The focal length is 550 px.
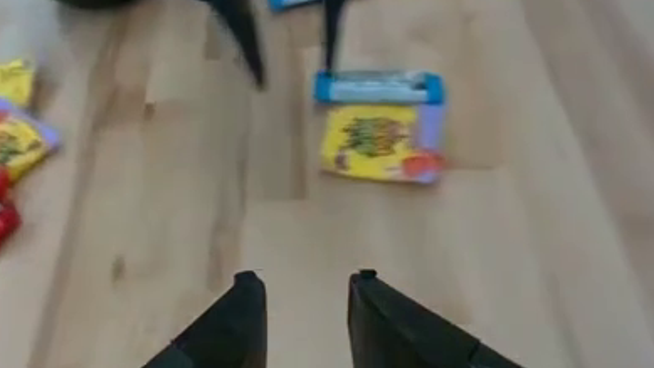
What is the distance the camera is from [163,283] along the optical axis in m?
0.337

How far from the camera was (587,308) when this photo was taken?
0.311 metres

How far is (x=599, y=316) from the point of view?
1.008ft

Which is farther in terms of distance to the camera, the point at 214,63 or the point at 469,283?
the point at 214,63

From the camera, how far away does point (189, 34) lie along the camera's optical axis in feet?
1.595

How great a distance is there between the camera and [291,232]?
353 millimetres

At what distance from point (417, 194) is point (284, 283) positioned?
105 millimetres

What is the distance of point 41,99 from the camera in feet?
1.485

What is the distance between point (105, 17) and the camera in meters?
0.516

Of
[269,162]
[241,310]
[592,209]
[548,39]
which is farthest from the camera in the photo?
[548,39]

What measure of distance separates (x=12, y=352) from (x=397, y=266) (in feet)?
0.801

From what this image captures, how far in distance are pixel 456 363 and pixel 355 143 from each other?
0.317 m

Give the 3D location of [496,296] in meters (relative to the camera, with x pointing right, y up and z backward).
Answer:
(0.094, -0.064, -0.318)

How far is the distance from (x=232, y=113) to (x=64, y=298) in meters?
0.184

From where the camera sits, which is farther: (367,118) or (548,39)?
(548,39)

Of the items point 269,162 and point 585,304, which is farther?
point 269,162

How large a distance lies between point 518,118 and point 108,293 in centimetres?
30.0

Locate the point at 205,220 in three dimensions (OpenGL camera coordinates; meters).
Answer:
(-0.083, -0.025, -0.363)

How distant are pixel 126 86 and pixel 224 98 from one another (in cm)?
9.3

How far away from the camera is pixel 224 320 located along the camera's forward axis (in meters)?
0.081

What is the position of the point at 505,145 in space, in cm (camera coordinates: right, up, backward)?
(11.7, 2.6, -38.2)

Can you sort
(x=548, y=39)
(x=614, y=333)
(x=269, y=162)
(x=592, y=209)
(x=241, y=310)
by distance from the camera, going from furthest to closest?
1. (x=548, y=39)
2. (x=269, y=162)
3. (x=592, y=209)
4. (x=614, y=333)
5. (x=241, y=310)

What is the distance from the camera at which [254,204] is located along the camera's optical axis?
0.368m
